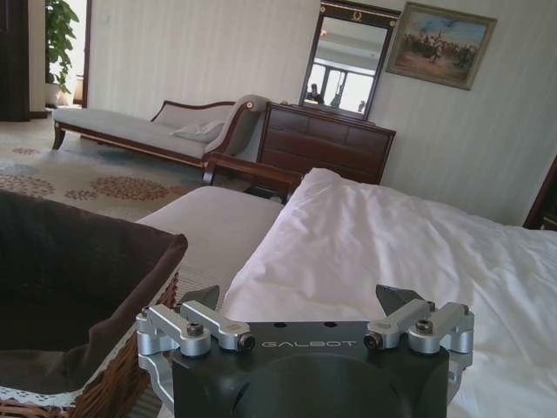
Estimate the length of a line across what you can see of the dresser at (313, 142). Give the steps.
True size ≈ 113.2 cm
Edges: (262, 130), (386, 159)
Apparent size = √((386 - 262)² + (159 - 130)²) = 127 px
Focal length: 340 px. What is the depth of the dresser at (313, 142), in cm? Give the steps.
Depth = focal length × true size / apparent size = 340 × 113.2 / 127 = 303.1 cm
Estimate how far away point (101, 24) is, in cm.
350.1
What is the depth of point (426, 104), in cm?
327.5
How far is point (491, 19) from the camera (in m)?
2.999
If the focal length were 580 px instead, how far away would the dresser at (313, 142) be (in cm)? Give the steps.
Depth = focal length × true size / apparent size = 580 × 113.2 / 127 = 517.0 cm
